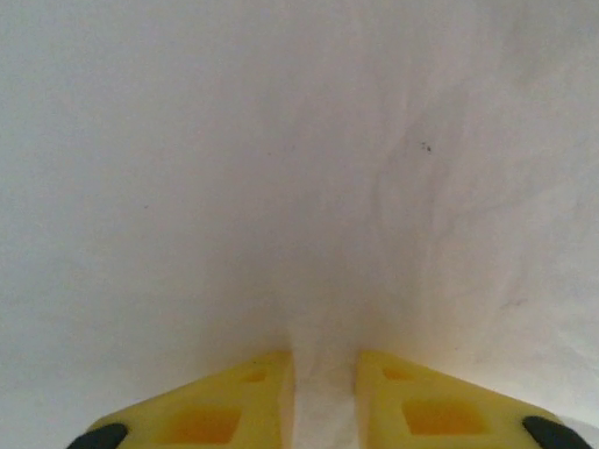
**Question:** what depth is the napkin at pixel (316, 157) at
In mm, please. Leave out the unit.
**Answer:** 77

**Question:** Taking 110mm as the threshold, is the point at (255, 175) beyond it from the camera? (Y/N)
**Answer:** N

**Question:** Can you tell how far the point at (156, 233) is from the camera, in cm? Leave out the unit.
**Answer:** 8.5

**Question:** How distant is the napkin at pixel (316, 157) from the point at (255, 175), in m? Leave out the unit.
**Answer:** 0.011

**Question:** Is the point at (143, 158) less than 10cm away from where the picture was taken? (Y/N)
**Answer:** Y

